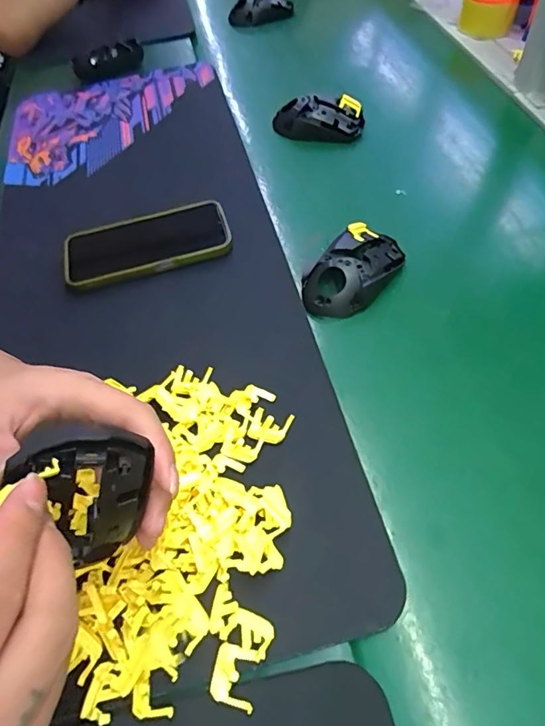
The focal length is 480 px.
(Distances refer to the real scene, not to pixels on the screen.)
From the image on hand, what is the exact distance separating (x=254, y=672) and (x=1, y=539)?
0.613 feet

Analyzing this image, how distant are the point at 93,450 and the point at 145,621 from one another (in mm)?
150

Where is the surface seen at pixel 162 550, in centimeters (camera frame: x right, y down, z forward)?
(-7.0, 11.9, 30.5)

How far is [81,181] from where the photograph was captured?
0.592 metres

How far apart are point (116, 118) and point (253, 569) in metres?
0.628

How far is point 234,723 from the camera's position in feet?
0.875

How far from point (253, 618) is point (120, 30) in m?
1.047

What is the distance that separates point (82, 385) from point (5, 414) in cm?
4.0

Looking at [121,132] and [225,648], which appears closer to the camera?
[225,648]

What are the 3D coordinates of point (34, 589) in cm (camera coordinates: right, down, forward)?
(-8.0, 7.6, 16.1)

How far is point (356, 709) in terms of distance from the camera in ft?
0.874

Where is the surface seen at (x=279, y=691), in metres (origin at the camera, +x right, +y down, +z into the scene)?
(0.004, 0.187, 0.274)

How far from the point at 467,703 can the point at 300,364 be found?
0.878 feet

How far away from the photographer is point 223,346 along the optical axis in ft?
1.519

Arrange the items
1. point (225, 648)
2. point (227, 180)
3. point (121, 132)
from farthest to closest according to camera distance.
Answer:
point (121, 132), point (227, 180), point (225, 648)

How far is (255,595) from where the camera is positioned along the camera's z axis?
0.300 metres

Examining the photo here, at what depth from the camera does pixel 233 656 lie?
0.282 metres

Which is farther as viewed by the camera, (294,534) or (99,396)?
(294,534)

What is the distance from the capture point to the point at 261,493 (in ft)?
1.067

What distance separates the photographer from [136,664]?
279 mm

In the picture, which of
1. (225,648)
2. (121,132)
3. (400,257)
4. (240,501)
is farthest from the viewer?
(121,132)

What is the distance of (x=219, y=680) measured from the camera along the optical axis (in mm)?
275

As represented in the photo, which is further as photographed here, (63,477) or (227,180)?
(227,180)
